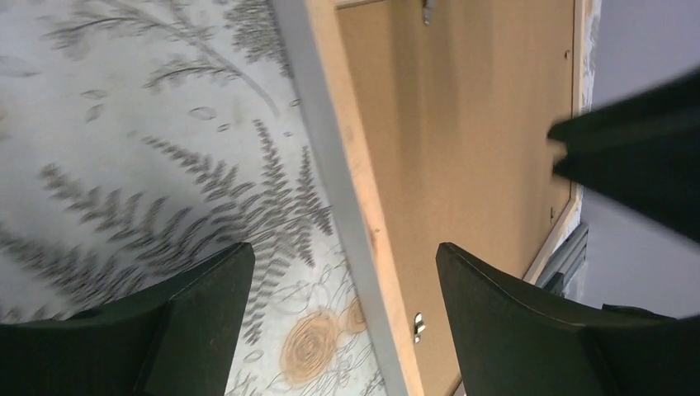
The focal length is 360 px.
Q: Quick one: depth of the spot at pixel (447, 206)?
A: 10.5 in
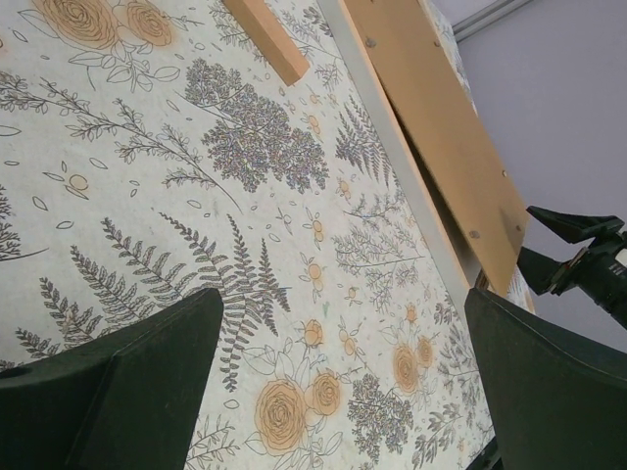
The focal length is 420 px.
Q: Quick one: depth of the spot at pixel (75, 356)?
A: 3.5 in
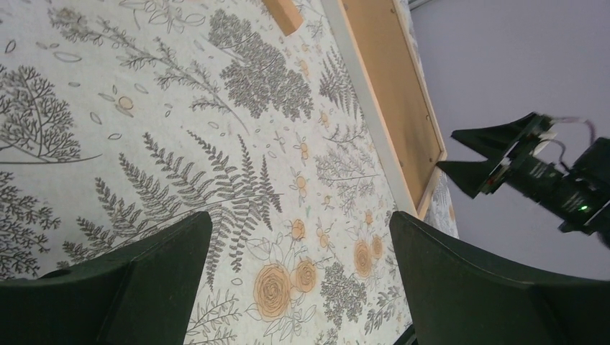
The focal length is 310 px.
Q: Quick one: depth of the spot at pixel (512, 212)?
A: 28.6 in
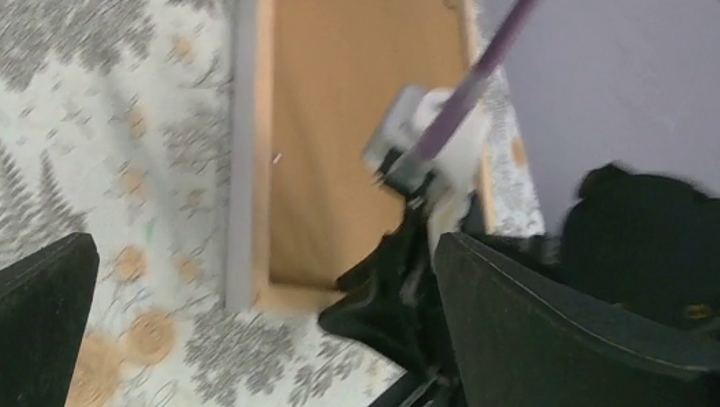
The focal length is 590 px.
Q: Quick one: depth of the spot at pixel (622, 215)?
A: 8.3 in
